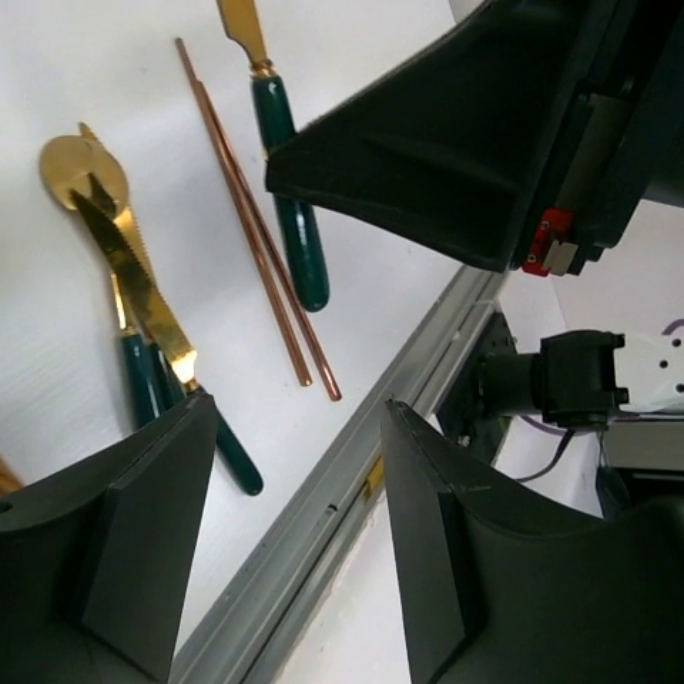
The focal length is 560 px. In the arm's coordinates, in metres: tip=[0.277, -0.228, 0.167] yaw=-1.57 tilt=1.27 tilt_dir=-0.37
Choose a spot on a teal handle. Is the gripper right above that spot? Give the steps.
Teal handle: at (305, 257)
Going straight down, the gripper lands at: (41, 429)
Offset right in the image ≈ 0.028 m
Offset up in the image ≈ 0.057 m
Image right, in the arm's axes = (cos(yaw), sin(yaw)) = (cos(-1.57), sin(-1.57)) = (0.001, -1.000)
Image up, in the arm's axes = (-sin(yaw), cos(yaw)) = (1.000, 0.001)
Move = offset right × image right + offset up × image up = 0.028 × (0.001, -1.000) + 0.057 × (1.000, 0.001) = (0.057, -0.028) m
Target = tip + move = (0.277, -0.228) + (0.057, -0.028) = (0.334, -0.256) m
Distance to move = √(0.057² + (-0.028)²) = 0.064 m
Lined up (within 0.02 m)? 0.064 ≥ 0.02, so no
